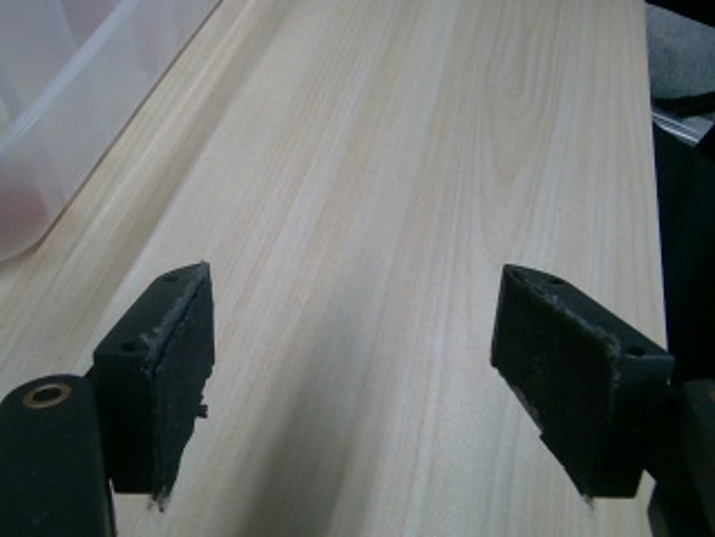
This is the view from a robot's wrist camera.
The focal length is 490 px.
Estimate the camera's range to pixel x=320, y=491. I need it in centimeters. 13.7cm
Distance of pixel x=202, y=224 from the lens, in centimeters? 16.5cm
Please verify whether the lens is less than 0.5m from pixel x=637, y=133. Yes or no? yes
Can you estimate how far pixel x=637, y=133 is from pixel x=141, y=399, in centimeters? 25.5cm
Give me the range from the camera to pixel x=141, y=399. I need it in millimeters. 62mm
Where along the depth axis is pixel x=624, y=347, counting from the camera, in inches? 2.8in
